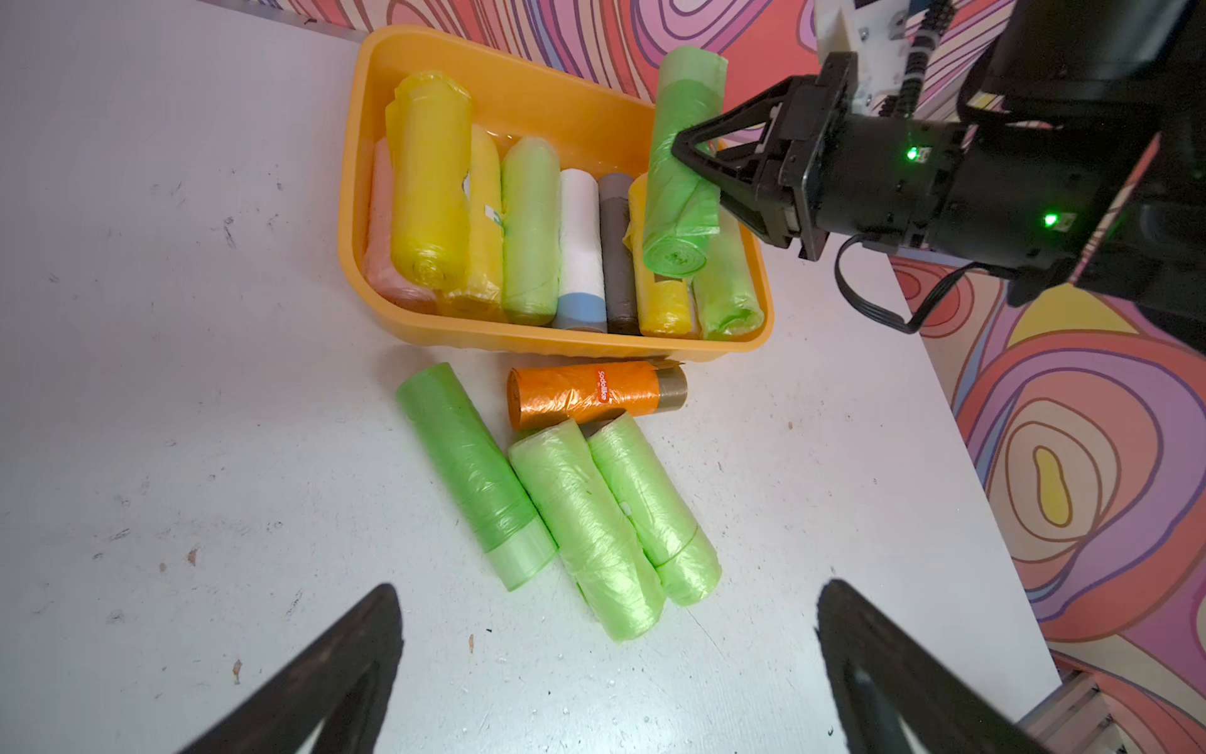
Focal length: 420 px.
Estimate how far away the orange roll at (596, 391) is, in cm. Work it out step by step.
Physical span ≈ 4.1 cm
Endpoints: (595, 364), (598, 419)
Apparent span = √((598 - 595)² + (419 - 364)²) = 55 px
Depth = focal length · physical span / apparent span = 420 · 4.1 / 55 = 31.3 cm
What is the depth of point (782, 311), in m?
0.510
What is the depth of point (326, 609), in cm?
25.0
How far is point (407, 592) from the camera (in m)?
0.269
